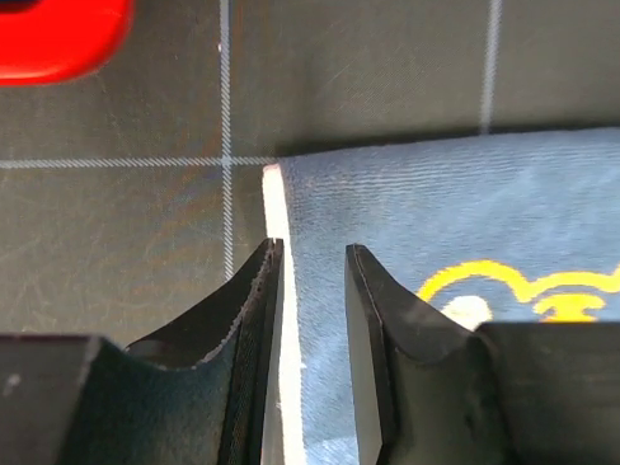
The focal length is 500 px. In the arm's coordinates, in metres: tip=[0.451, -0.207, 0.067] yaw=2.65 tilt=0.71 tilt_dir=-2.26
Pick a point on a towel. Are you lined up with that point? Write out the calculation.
Towel: pixel (585, 224)
Spot straight below the gripper: (297, 222)
Offset right in the picture ~ 0.124 m
Offset up in the picture ~ -0.006 m
Picture right, in the arm's axes = (cos(yaw), sin(yaw)) = (cos(2.65), sin(2.65)) = (-0.882, 0.472)
Picture up, in the arm's axes = (-sin(yaw), cos(yaw)) = (-0.472, -0.882)
Move = offset right * picture right + offset up * picture up = 0.124 * (-0.882, 0.472) + (-0.006) * (-0.472, -0.882) = (-0.107, 0.064) m
Goal = tip + move = (0.451, -0.207) + (-0.107, 0.064) = (0.344, -0.143) m
Distance to move = sqrt((-0.107)**2 + 0.064**2) = 0.125 m
Lined up (within 0.02 m)? 0.125 >= 0.02, so no
